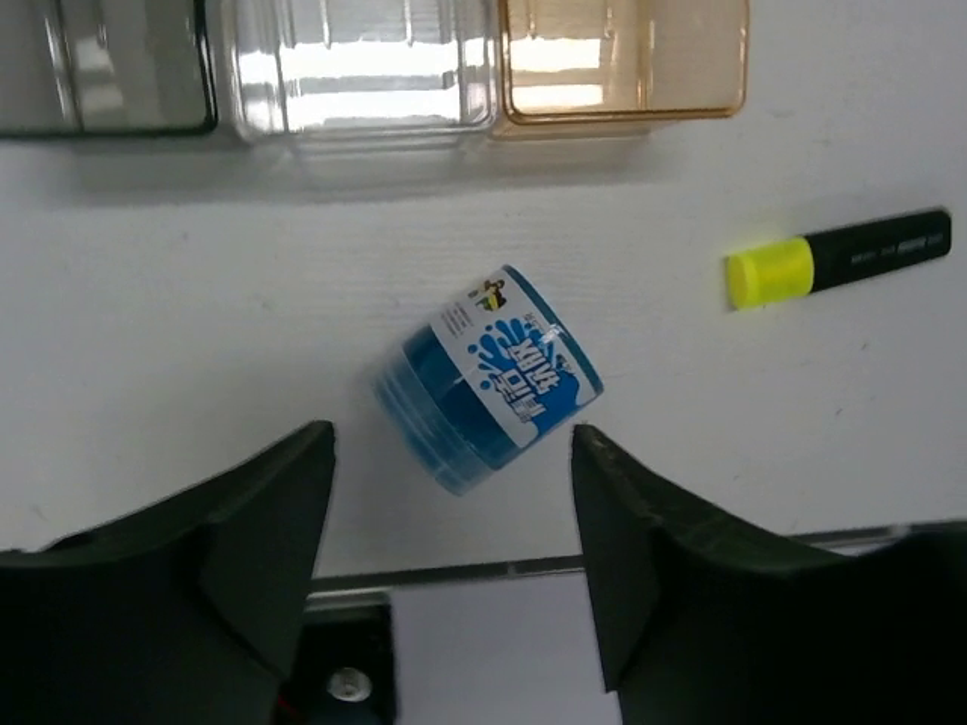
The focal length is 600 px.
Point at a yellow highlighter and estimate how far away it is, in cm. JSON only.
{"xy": [813, 263], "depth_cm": 26.0}
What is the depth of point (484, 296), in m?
0.216
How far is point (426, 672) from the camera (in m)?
0.304
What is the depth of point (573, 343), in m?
0.208
